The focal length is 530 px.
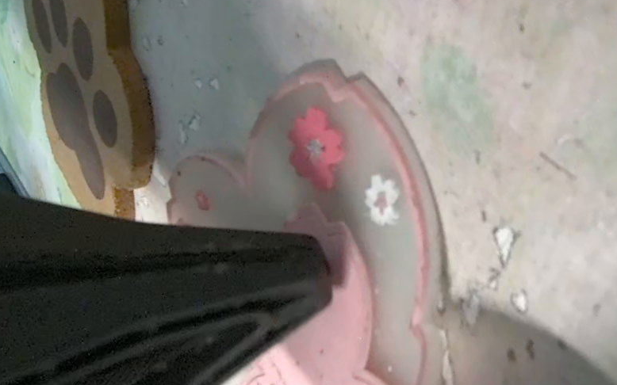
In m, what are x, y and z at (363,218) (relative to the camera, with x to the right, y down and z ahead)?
(0.012, 0.005, 0.115)

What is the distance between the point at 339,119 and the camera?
115 millimetres

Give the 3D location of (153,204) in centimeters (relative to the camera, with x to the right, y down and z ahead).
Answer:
(-5.4, 0.4, 22.0)

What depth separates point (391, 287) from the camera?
0.366 feet

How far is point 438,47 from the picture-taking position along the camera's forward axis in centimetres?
8.8

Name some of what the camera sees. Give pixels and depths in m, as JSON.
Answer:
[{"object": "paw coaster", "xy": [86, 64], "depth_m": 0.225}]

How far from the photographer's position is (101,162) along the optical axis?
0.781ft

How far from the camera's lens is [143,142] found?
20.5cm

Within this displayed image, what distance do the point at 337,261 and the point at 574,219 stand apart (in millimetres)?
62

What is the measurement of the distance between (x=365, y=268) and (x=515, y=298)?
3.9cm

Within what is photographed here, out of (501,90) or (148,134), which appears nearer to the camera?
(501,90)

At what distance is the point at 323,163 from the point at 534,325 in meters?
0.059

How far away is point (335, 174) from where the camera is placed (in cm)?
12.0

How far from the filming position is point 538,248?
79 mm

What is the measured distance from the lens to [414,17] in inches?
3.60

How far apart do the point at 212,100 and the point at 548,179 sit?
0.109m

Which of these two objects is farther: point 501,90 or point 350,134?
point 350,134

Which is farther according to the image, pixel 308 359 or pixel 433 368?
pixel 308 359
